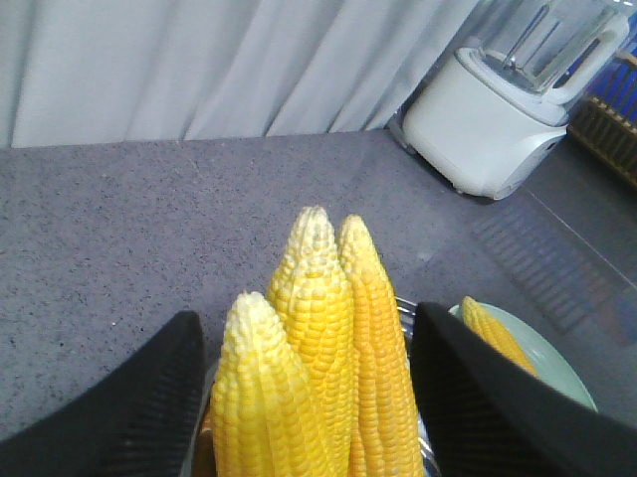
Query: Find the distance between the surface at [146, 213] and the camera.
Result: 0.464 metres
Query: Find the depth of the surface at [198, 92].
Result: 0.539 metres
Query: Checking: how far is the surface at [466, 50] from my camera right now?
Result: 0.755 metres
